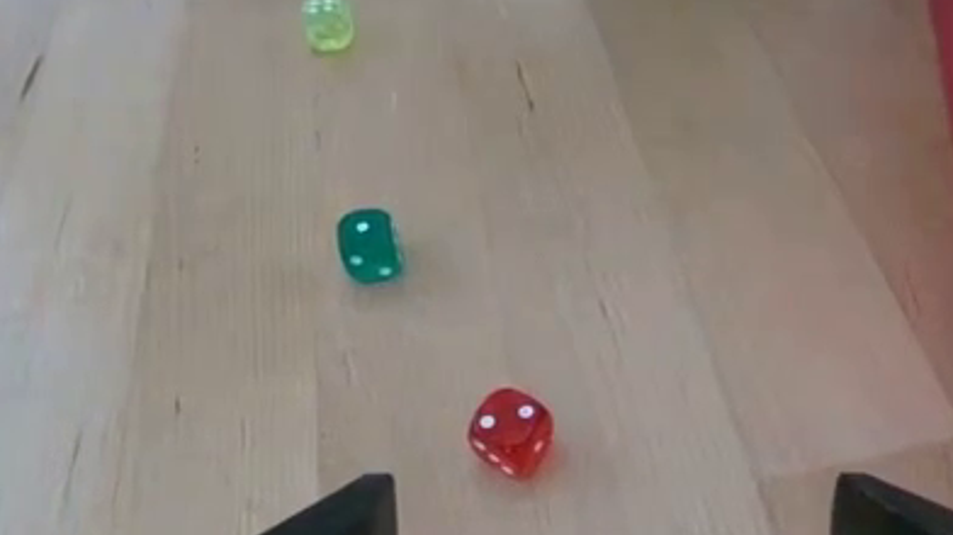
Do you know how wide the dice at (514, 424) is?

0.7 inches.

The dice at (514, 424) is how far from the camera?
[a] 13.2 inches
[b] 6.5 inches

b

